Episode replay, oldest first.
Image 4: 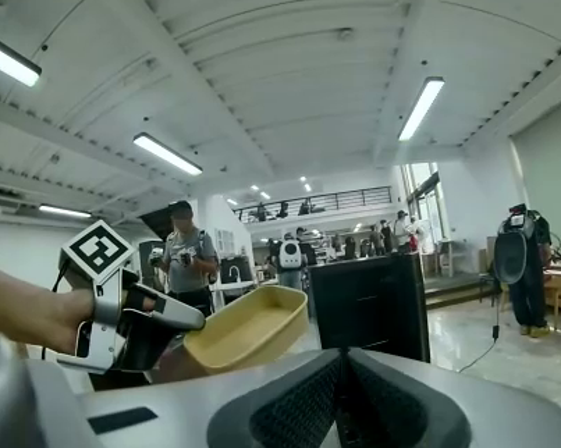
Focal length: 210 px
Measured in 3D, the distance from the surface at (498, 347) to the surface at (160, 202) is 6.22 m.
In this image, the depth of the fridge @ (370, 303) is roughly 0.80 m.
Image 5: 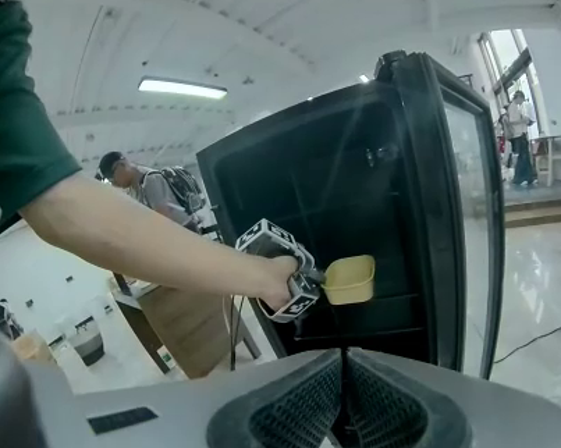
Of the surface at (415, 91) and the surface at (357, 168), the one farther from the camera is the surface at (357, 168).
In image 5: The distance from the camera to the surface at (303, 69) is 3.05 m.
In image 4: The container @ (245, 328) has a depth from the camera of 0.32 m.
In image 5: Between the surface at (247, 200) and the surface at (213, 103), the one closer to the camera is the surface at (247, 200).
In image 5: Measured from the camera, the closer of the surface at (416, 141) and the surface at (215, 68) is the surface at (416, 141).
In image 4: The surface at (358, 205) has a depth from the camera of 4.53 m.
